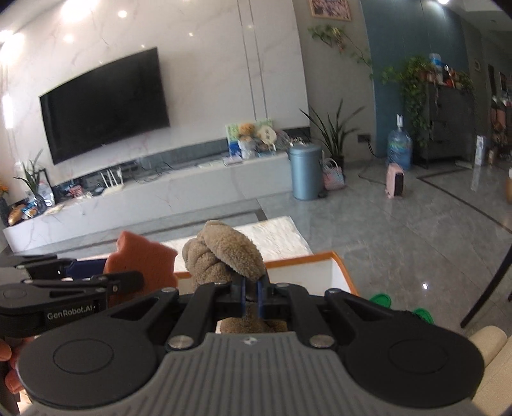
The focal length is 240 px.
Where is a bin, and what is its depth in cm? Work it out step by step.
Location: (304, 158)
Endpoints: (304, 144), (307, 200)
Apparent size = √((307 − 304)² + (200 − 144)²) = 56 px
Actual size ≈ 39.8 cm
Distance from the camera = focal length × actual size ÷ apparent size = 240 × 39.8 ÷ 56 = 170.6 cm
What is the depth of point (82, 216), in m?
1.653
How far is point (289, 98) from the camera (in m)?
1.805
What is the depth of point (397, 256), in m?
1.027
